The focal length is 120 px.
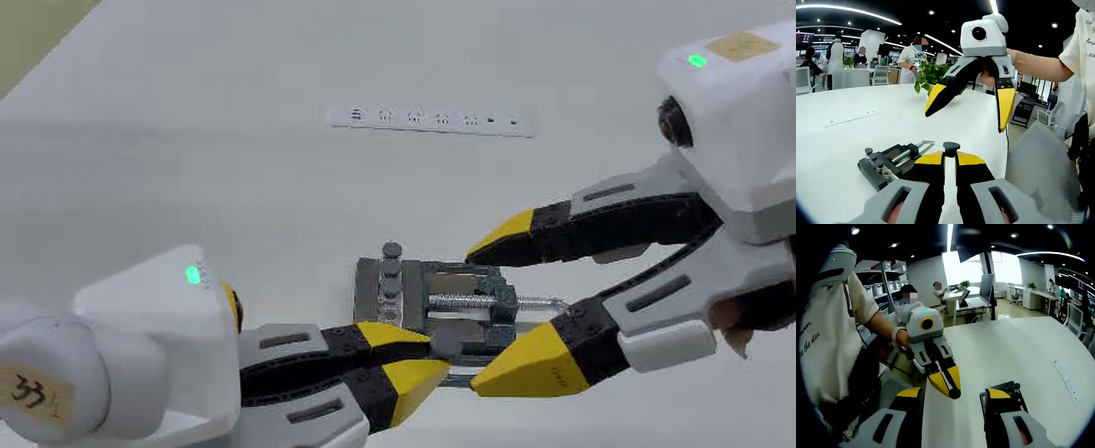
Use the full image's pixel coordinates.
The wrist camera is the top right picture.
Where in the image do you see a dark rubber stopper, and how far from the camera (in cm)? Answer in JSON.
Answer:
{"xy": [951, 147], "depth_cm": 12.1}

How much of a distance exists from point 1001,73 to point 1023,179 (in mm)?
271

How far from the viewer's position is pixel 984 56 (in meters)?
0.173

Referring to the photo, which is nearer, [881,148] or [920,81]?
[881,148]

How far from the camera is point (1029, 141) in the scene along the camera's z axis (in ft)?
1.008

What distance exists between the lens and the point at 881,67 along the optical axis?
91.90 inches

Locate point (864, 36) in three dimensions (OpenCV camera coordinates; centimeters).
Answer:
(-338.1, -297.5, 316.9)

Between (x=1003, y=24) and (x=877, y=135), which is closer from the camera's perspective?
(x=1003, y=24)

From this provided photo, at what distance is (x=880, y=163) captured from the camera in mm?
181

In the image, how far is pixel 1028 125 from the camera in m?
2.273

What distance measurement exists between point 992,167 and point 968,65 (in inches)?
11.77

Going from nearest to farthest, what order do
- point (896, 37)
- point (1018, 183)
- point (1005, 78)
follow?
point (1005, 78)
point (1018, 183)
point (896, 37)

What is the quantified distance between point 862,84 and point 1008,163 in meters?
1.465

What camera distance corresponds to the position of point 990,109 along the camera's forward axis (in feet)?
3.058

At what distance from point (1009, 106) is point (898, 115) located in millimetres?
514

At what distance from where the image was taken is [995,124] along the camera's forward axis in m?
0.634

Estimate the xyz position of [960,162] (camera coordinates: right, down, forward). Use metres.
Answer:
(0.013, 0.043, 0.093)

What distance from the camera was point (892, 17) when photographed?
8.544 ft
